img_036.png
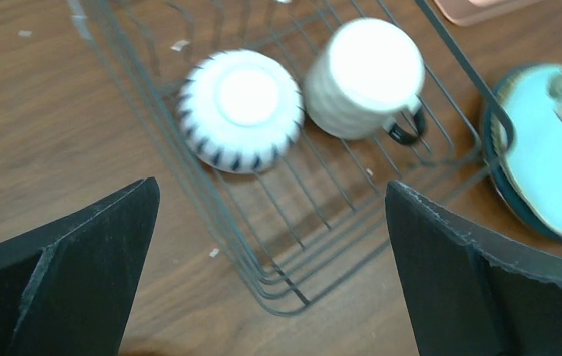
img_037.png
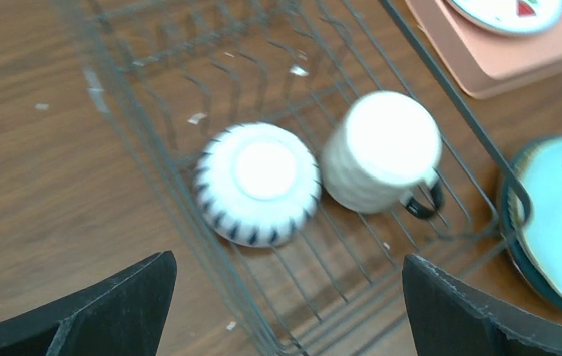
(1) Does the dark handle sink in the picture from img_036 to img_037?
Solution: Yes
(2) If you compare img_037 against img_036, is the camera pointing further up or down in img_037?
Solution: Up
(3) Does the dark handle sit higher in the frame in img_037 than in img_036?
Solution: No
